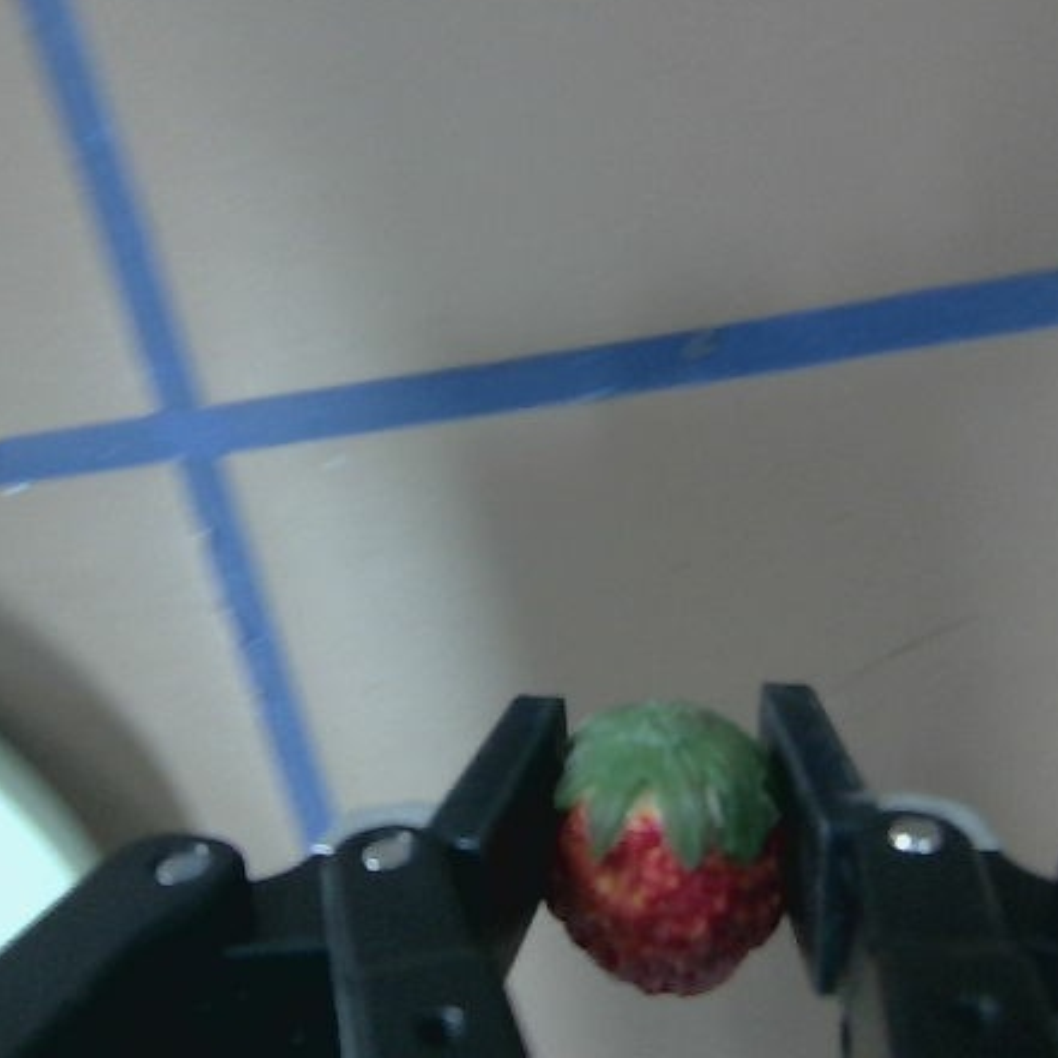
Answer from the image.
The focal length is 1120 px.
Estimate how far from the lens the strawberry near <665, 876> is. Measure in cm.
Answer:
12.5
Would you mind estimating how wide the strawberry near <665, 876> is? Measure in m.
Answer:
0.026
